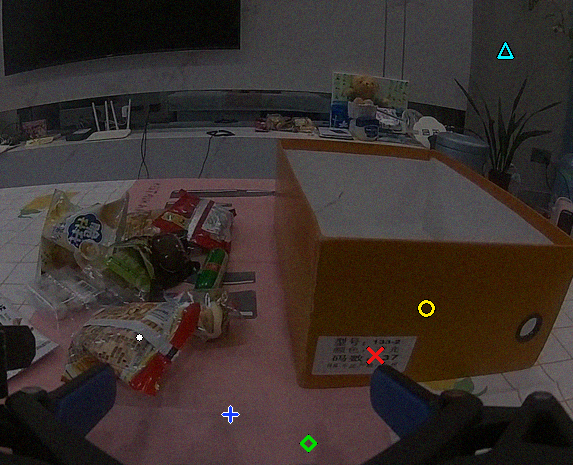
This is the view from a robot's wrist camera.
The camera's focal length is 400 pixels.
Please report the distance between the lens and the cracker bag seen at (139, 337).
Roughly 0.225 meters
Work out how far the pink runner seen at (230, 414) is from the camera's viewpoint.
Roughly 0.222 meters
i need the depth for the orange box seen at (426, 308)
Roughly 0.217 meters
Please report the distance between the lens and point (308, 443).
Roughly 0.204 meters
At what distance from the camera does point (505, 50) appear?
Roughly 1.728 meters
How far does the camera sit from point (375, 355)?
Roughly 0.228 meters
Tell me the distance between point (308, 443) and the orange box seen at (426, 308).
Roughly 0.103 meters
